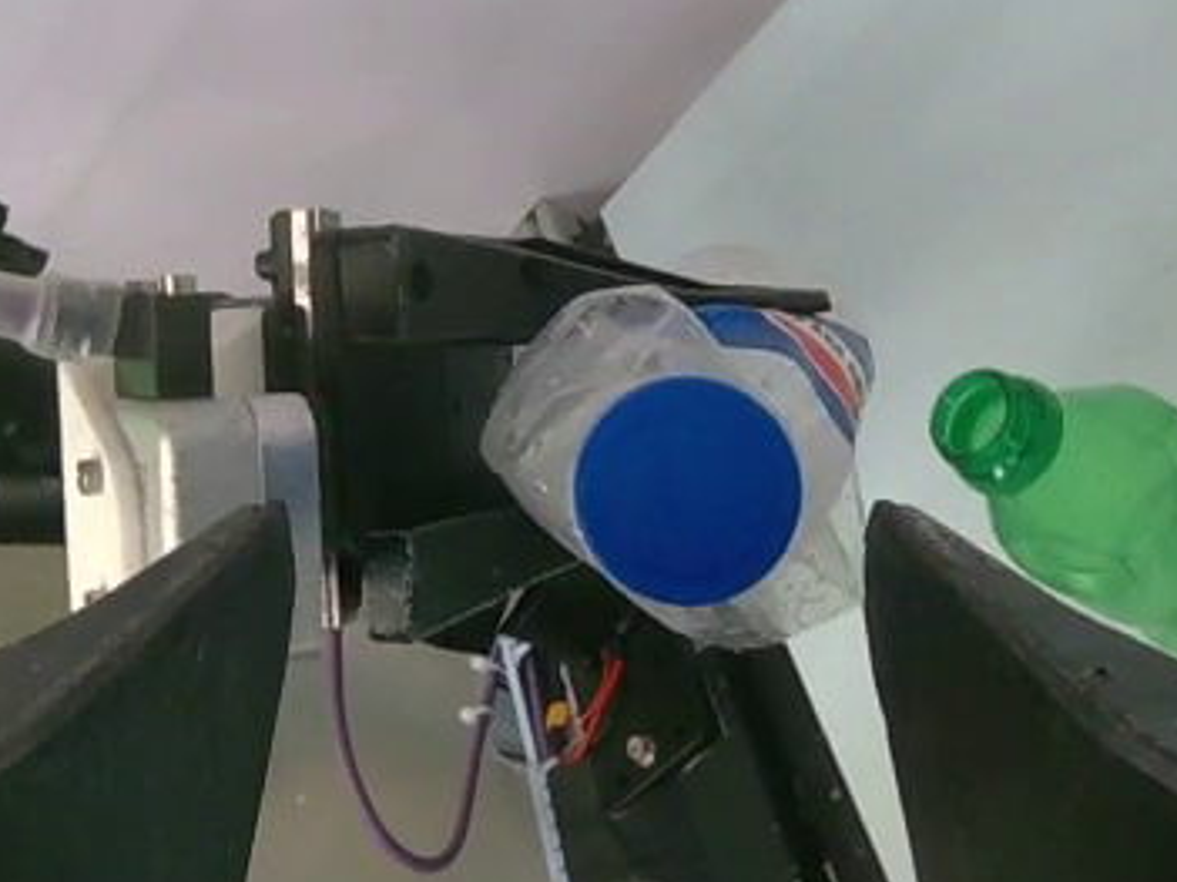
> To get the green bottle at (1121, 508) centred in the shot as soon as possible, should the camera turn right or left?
right
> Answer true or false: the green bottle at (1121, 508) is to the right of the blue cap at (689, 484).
true
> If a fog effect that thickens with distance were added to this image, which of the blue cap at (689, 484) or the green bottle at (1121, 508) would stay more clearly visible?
the blue cap
